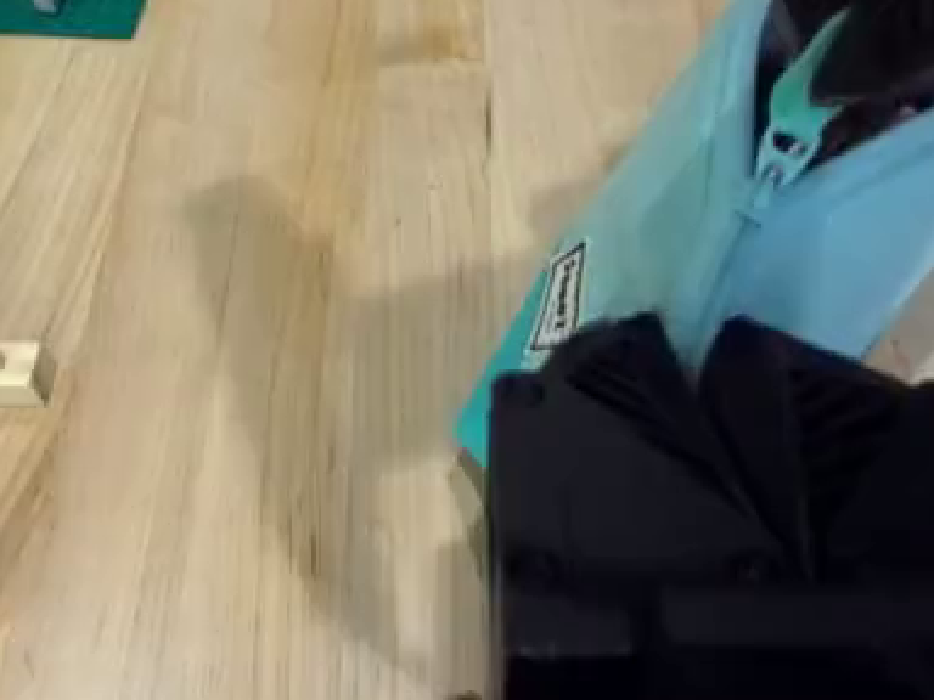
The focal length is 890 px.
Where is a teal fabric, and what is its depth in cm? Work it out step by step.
Pixel: (813, 263)
Edge pixels: (641, 138), (889, 322)
Span in the image = √((889 − 641)² + (322 − 138)²) = 309 px
Real span ≈ 7.2 cm
Distance = focal length × real span ÷ span in the image = 890 × 7.2 ÷ 309 = 20.7 cm
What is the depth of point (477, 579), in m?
0.253
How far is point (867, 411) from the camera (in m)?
0.161
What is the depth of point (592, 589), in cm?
12.2
